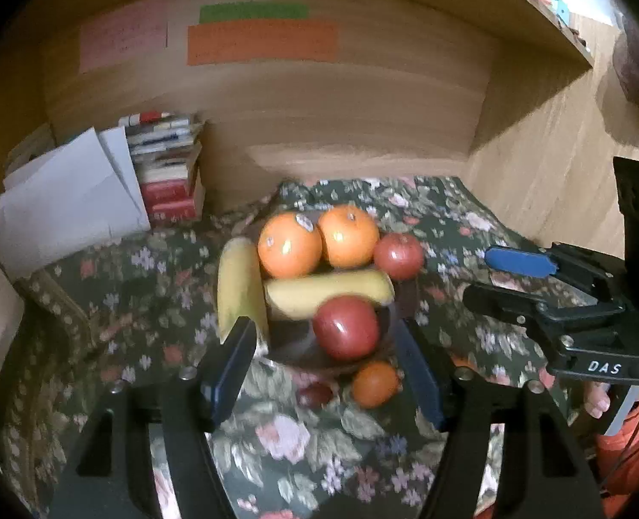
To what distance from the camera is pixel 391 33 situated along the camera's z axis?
0.274m

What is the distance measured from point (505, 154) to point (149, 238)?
1.869 feet

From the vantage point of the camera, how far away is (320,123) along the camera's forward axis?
1.200 ft

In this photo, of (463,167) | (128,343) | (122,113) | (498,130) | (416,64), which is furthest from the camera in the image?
(463,167)

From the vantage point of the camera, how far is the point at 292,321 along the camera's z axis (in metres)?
0.222

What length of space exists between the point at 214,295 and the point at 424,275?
0.226 metres

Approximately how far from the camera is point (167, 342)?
0.636 feet

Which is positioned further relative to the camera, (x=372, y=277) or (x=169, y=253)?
(x=169, y=253)

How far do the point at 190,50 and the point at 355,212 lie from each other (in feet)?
1.015

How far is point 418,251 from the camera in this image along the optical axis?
0.233 metres

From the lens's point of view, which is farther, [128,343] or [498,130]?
[498,130]

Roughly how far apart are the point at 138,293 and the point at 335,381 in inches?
8.25

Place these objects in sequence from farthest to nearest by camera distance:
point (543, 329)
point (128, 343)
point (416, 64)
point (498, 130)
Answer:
point (498, 130) > point (416, 64) > point (128, 343) > point (543, 329)

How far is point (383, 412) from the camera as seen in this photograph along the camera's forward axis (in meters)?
0.169

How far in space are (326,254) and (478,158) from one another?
16.56 inches

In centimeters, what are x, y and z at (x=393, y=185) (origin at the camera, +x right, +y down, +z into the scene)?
(12.8, -12.8, 43.2)

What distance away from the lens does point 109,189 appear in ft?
0.700

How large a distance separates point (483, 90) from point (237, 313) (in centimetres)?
55.5

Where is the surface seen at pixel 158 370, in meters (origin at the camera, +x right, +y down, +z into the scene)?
(-0.129, 0.089, 0.169)

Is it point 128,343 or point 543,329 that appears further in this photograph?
point 128,343

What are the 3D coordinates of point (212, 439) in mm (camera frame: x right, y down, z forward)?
(-72, 120, 134)

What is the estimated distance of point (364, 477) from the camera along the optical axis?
0.127 m

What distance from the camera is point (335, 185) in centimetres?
41.4
